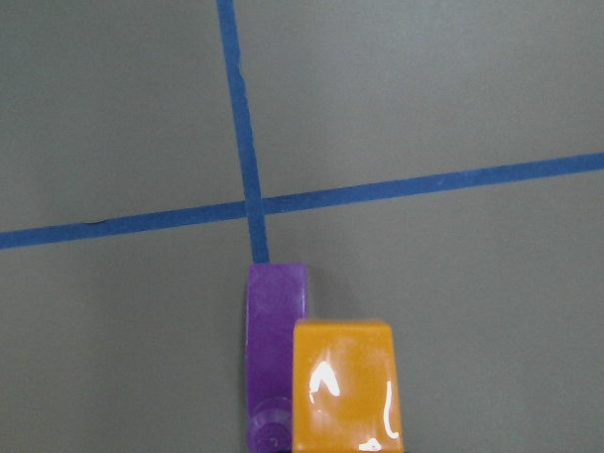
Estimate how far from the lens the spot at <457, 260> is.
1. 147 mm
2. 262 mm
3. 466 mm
2.

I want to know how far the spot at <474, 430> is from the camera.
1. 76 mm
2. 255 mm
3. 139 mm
2.

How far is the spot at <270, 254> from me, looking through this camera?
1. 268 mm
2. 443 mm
1.

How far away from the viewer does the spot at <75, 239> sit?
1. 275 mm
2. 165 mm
1.

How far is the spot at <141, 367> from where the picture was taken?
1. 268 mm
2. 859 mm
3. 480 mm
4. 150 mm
1.

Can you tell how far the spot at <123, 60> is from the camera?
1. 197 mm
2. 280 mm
2.

